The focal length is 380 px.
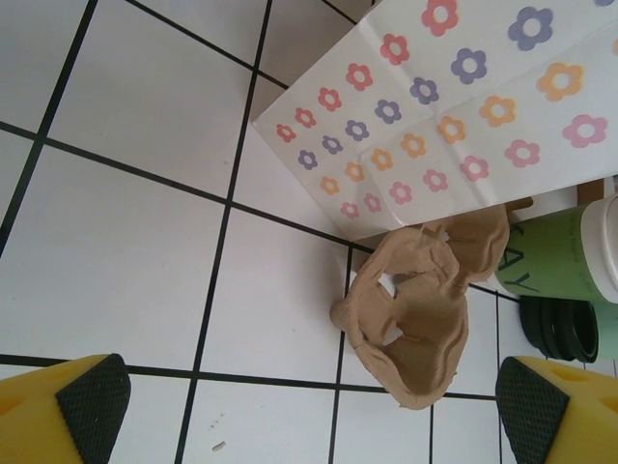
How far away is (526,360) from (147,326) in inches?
6.79

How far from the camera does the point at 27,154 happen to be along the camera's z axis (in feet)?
0.585

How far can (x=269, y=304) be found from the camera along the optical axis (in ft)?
0.781

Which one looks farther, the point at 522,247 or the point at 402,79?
the point at 522,247

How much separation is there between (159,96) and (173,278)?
106 mm

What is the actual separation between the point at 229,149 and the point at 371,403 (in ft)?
0.656

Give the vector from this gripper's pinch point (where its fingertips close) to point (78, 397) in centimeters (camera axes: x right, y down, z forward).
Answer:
(-4.8, -0.1, -1.7)

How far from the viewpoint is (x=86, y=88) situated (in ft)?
0.651

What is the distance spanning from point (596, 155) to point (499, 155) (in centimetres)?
3.6

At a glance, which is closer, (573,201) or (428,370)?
(428,370)

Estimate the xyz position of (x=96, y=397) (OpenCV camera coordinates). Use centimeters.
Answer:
(-4.6, 3.6, 8.3)

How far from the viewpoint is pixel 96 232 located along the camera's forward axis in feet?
0.621

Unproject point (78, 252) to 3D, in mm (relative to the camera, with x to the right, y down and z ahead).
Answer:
(-111, 9, 183)

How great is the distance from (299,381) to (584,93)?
0.206 metres

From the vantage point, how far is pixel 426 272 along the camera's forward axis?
0.286m

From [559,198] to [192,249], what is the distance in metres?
0.437

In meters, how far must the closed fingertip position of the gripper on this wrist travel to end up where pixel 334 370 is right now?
0.174

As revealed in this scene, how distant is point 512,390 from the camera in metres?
0.088

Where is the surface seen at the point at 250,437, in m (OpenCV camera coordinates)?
(-0.032, 0.115, 0.216)

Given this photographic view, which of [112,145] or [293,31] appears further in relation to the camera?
[293,31]

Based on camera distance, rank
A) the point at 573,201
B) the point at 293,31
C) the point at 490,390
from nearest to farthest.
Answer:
the point at 293,31, the point at 490,390, the point at 573,201

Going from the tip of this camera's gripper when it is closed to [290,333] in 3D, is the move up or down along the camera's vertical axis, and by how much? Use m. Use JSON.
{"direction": "down", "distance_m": 0.028}

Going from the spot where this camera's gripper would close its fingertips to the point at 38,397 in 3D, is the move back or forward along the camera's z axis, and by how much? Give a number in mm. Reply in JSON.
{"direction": "back", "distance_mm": 24}

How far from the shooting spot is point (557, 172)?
16.4 cm

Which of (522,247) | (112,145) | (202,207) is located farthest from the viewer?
(522,247)

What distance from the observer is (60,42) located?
0.195 metres

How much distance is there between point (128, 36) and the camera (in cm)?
21.7
